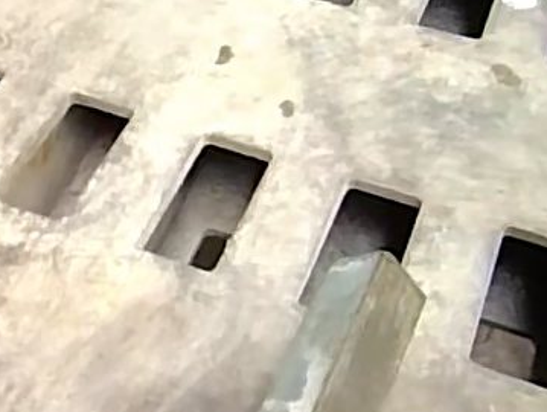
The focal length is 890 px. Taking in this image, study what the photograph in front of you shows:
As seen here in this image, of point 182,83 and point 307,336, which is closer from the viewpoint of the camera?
point 307,336

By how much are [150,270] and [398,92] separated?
0.237 metres

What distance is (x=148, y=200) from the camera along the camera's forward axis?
598 mm

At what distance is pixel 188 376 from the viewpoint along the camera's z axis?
0.519m

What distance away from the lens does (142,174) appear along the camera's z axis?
61.4cm

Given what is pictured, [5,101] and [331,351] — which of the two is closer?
[331,351]

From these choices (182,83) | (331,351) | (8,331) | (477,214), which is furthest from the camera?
(182,83)

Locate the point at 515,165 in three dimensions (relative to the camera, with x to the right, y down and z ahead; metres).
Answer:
(0.168, -0.028, 0.627)

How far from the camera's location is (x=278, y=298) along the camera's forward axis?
0.557 m

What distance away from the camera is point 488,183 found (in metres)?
0.616

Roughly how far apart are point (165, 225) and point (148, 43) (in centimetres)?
14.7

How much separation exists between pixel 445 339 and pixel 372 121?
0.601 feet

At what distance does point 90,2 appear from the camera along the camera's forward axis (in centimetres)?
72.6

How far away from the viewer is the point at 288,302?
55.6 cm

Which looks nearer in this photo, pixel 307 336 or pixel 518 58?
pixel 307 336

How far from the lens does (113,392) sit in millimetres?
513

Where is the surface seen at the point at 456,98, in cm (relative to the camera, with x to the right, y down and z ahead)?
(13.6, -8.0, 67.0)

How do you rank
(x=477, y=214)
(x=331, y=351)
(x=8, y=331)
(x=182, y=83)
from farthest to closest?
(x=182, y=83)
(x=477, y=214)
(x=8, y=331)
(x=331, y=351)

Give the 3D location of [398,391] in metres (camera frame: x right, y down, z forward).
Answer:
(0.072, 0.106, 0.520)

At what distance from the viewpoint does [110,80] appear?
666mm

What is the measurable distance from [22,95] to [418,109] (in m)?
0.294

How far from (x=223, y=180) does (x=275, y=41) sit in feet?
0.407

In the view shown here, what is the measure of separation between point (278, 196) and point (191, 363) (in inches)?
5.48
